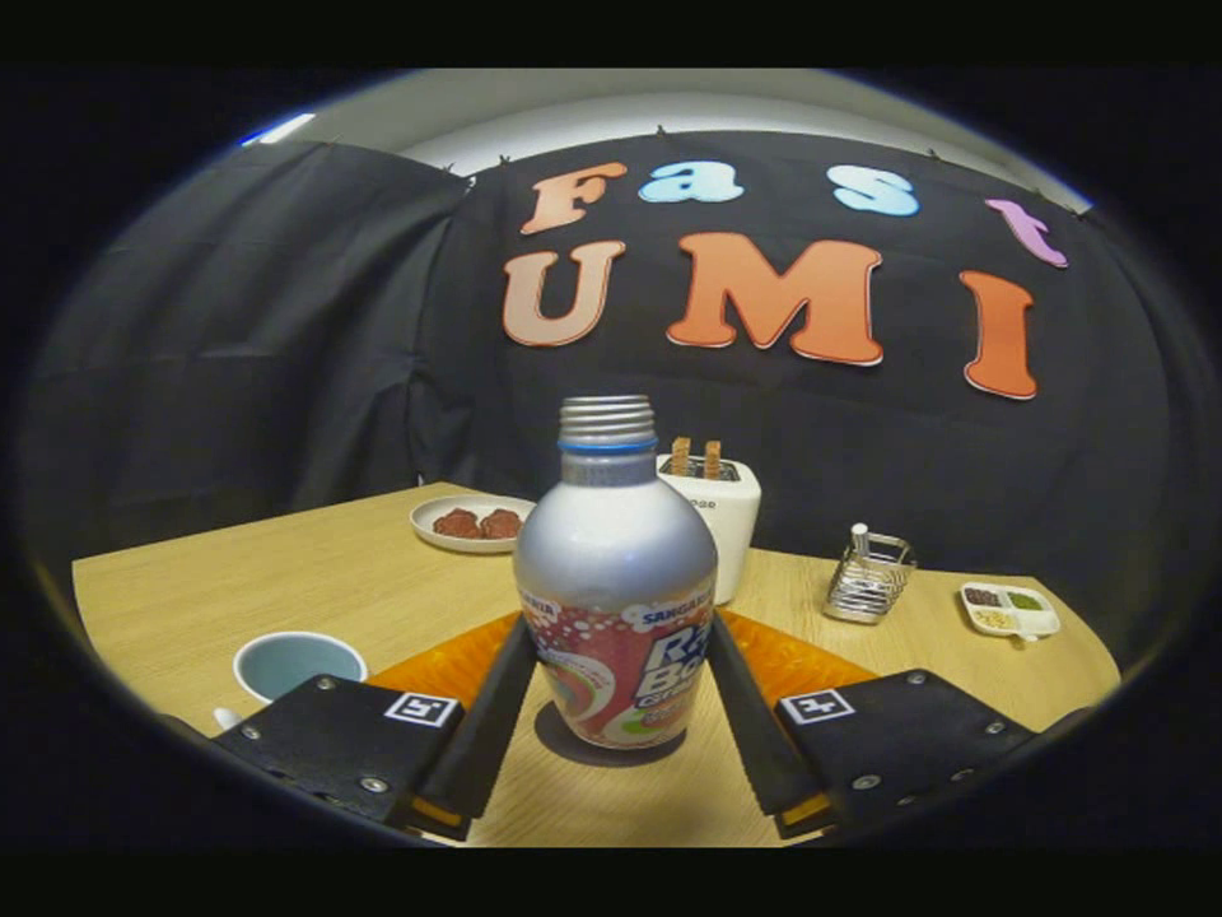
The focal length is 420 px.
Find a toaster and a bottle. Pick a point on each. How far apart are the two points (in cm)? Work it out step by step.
Toaster: pixel (721, 510), depth: about 40.2 cm
Bottle: pixel (616, 580), depth: about 10.3 cm
Offset across the image: about 10.8 cm
Depth offset = 40.2 - 10.3 = 29.9 cm
Straight-line distance = sqrt(offset across the image^2 + depth offset^2) = sqrt(10.8^2 + 29.9^2) = 31.8 cm
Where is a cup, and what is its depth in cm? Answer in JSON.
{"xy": [299, 662], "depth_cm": 18.1}
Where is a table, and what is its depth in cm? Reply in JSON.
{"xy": [318, 580], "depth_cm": 37.7}
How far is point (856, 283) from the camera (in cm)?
54.4
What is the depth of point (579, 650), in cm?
11.2
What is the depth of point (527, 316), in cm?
82.9
